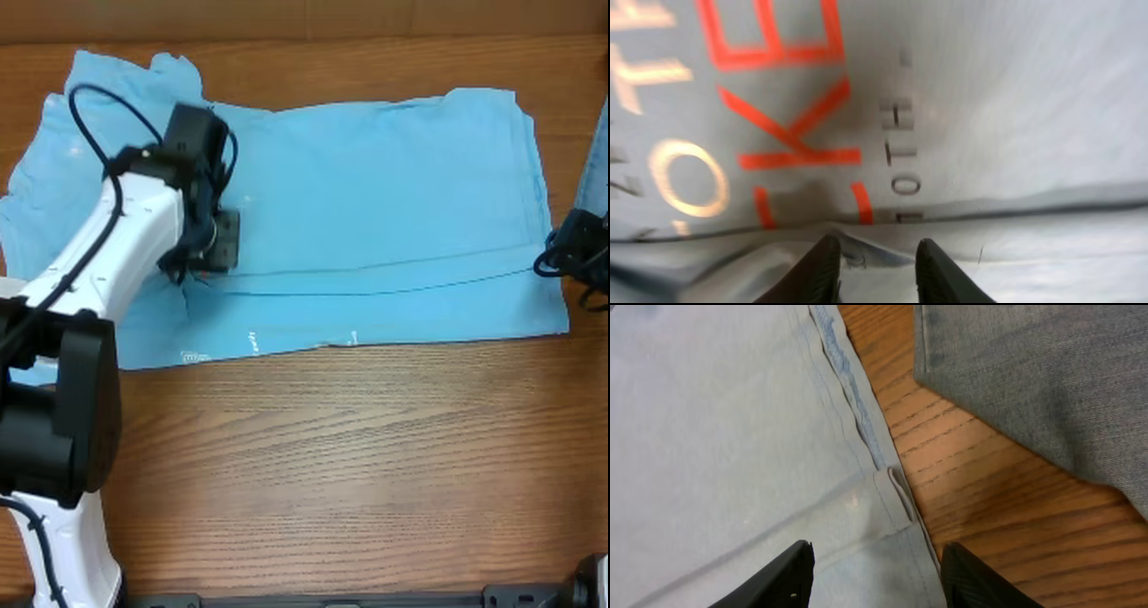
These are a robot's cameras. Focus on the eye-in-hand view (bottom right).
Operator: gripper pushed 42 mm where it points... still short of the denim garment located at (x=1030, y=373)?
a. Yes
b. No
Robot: a
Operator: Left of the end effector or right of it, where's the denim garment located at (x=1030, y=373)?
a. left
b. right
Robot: b
